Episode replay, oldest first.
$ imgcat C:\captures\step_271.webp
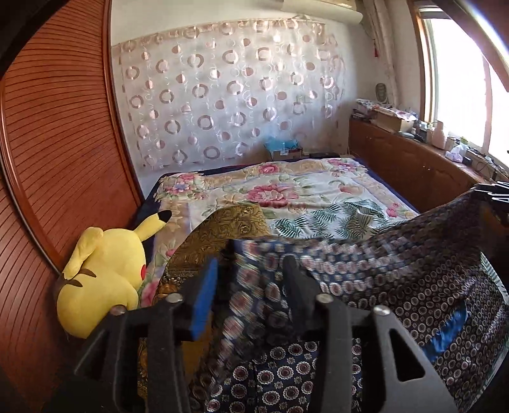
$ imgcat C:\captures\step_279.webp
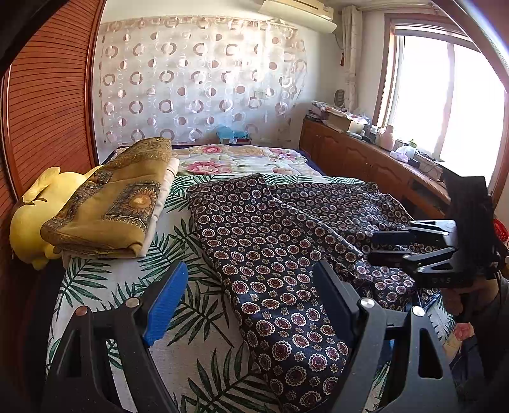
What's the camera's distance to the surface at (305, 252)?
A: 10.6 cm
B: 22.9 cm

B

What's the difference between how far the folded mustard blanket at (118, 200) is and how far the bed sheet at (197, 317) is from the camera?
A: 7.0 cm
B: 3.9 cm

A

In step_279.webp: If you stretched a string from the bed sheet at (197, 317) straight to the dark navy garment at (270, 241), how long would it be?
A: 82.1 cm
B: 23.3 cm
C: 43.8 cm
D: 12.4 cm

D

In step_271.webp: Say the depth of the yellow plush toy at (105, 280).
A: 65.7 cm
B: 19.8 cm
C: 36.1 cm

C

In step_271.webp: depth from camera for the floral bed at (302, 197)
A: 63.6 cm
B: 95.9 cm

B

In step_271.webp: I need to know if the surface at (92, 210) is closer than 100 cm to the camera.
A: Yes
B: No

A

